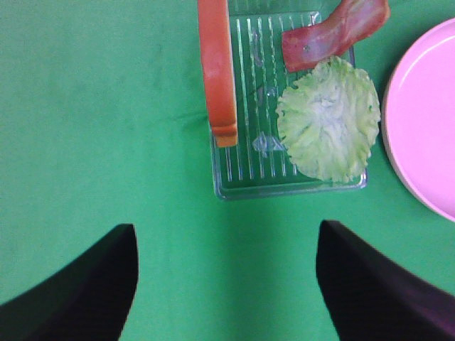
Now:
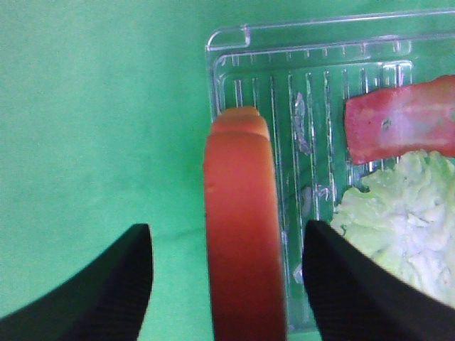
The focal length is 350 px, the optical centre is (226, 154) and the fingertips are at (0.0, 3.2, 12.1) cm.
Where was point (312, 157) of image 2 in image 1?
[263, 69]
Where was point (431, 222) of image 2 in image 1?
[334, 101]
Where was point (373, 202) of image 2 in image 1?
[301, 95]
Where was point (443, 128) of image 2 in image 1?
[335, 42]
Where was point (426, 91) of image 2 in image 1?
[326, 23]
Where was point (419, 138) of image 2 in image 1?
[324, 54]
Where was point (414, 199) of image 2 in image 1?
[324, 89]
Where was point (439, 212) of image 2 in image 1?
[337, 92]
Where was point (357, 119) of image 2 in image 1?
[288, 43]
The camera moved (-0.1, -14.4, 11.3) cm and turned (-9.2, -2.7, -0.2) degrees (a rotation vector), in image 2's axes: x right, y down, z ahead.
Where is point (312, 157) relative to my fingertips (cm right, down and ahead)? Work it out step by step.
In image 1: (263, 69)
Lens distortion: small
With the camera's turn undone = (263, 69) rotated by (9.2, 2.7, 0.2) degrees = (283, 6)
Disparity in y = 6 - 157 = -151 px
Pixels from centre = 6 - 154 = -148 px
Depth = (focal length * move down - pixels from centre * move ahead) / disparity = (350 * (-14.4) - (-148) * 11.3) / (-151) = (-5040 - (-1672.4)) / (-151) = -3367.6 / (-151) = 22.3 cm
Right of the camera = (x - centre x) * depth / focal length = (312 - 226) * 22.3 / 350 = 5.5 cm
Down from the camera = (y - centre y) * depth / focal length = (157 - 154) * 22.3 / 350 = 0.2 cm
From the fingertips = (right, down, depth) - fingertips = (5.5, 0.2, 22.3) - (0.0, 3.2, 12.1) = (5.5, -3.0, 10.2) cm
Between the fingers? no
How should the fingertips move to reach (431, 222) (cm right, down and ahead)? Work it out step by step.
In image 1: (334, 101)
Lens distortion: small
With the camera's turn undone = (334, 101) rotated by (9.2, 2.7, 0.2) degrees = (357, 41)
Disparity in y = 41 - 222 = -181 px
Pixels from centre = 41 - 154 = -113 px
Depth = (focal length * move down - pixels from centre * move ahead) / disparity = (350 * (-14.4) - (-113) * 11.3) / (-181) = (-5040 - (-1276.9)) / (-181) = -3763.1 / (-181) = 20.8 cm
Right of the camera = (x - centre x) * depth / focal length = (431 - 226) * 20.8 / 350 = 12.2 cm
Down from the camera = (y - centre y) * depth / focal length = (222 - 154) * 20.8 / 350 = 4.0 cm
From the fingertips = (right, down, depth) - fingertips = (12.2, 4.0, 20.8) - (0.0, 3.2, 12.1) = (12.2, 0.8, 8.7) cm
Between the fingers? no
